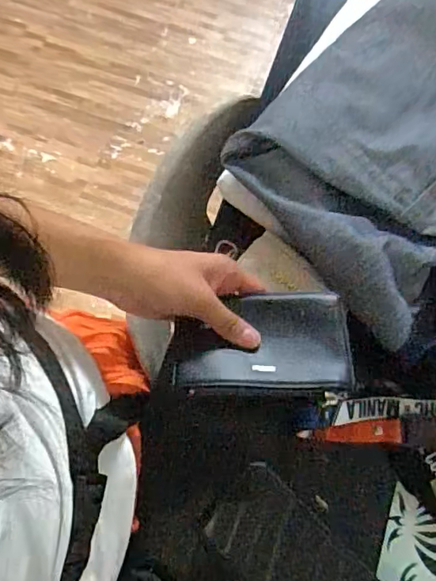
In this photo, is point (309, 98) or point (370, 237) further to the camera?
point (309, 98)

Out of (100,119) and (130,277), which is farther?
(100,119)

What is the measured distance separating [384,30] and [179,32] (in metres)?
1.131

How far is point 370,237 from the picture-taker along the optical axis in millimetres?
445

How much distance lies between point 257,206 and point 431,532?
0.332 metres

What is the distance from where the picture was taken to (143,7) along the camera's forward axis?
153.9 cm

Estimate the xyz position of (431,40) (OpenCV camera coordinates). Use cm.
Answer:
(21.1, -24.6, 50.9)

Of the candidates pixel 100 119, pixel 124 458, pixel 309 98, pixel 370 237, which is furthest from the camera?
pixel 100 119

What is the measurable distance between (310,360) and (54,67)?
140.2cm

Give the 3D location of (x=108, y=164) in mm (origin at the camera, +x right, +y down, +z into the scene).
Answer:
(-287, -335, 1400)

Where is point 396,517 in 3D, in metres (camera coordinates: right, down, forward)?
(0.156, 0.198, 0.462)

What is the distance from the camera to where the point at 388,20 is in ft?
1.704

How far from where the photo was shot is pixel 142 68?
4.873 ft

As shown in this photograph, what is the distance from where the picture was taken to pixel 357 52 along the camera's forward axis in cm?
50.4

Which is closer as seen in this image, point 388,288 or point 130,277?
point 130,277

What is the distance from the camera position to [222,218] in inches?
23.11

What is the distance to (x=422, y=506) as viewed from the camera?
0.462 meters

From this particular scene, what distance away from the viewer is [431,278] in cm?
45.1

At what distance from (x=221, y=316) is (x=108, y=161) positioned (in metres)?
1.118

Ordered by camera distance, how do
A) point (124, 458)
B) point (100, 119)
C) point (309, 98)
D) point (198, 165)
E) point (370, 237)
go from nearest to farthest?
point (124, 458) < point (370, 237) < point (309, 98) < point (198, 165) < point (100, 119)

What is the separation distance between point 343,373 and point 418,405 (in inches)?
5.20

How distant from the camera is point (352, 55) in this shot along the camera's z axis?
0.503 metres

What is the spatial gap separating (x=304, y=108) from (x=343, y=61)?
0.067 meters
